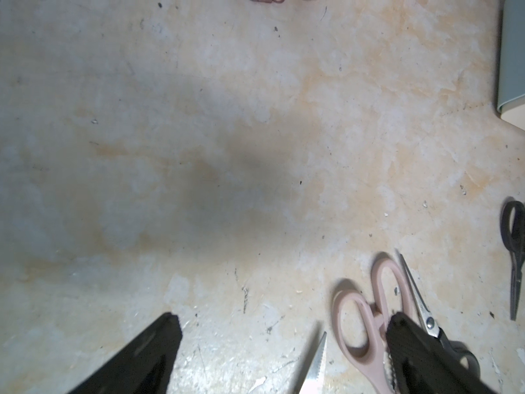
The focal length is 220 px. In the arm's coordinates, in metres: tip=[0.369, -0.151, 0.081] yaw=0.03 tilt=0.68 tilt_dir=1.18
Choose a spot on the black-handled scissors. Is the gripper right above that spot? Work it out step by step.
Black-handled scissors: at (521, 235)
Where the gripper would land: (262, 285)
Error right in the image ≈ 0.280 m
Error up in the image ≈ 0.031 m
Image right, in the arm's axes = (cos(yaw), sin(yaw)) = (cos(0.03), sin(0.03)) = (1.000, 0.030)
Image up, in the arm's axes = (-sin(yaw), cos(yaw)) = (-0.030, 1.000)
Move = error right · image right + error up · image up = 0.280 · (1.000, 0.030) + 0.031 · (-0.030, 1.000) = (0.279, 0.039) m
Goal = tip + move = (0.369, -0.151) + (0.279, 0.039) = (0.648, -0.112) m
Length of the move = √(0.279² + 0.039²) = 0.282 m
Lined up (within 0.02 m)? 0.282 ≥ 0.02, so no
